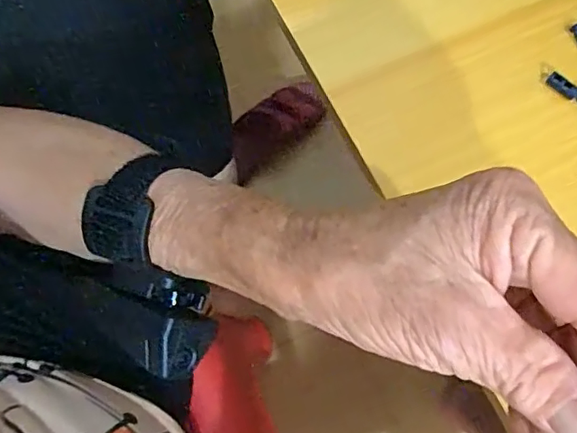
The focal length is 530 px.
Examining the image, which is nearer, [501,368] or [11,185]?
[501,368]

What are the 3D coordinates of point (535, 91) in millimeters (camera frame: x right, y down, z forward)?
(141, -71, 289)

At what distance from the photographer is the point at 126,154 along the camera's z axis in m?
0.248

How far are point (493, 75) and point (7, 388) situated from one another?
12.16 inches

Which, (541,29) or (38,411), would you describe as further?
(541,29)

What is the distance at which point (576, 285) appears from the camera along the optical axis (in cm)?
14.6

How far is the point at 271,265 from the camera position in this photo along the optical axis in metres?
0.183

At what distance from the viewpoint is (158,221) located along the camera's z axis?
0.223 m

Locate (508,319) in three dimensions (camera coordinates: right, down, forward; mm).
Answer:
(67, 32, 155)

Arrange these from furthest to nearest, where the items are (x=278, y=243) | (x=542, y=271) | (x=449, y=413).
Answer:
(x=449, y=413), (x=278, y=243), (x=542, y=271)

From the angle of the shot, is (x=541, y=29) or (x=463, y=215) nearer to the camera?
(x=463, y=215)

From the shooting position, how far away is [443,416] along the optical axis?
688 mm

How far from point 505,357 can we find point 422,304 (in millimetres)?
29

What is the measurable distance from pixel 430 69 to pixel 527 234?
6.80 inches

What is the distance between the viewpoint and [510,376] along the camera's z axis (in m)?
0.150

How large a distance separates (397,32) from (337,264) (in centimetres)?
19.4

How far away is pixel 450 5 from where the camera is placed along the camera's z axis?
1.015ft

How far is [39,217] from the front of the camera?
0.833 ft

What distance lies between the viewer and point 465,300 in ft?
0.507

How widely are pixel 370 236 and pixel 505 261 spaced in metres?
0.042

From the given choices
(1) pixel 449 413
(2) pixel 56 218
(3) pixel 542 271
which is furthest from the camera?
(1) pixel 449 413

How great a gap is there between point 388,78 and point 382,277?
173 millimetres

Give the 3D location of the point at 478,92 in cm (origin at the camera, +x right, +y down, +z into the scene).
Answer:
(10.7, -7.0, 29.1)
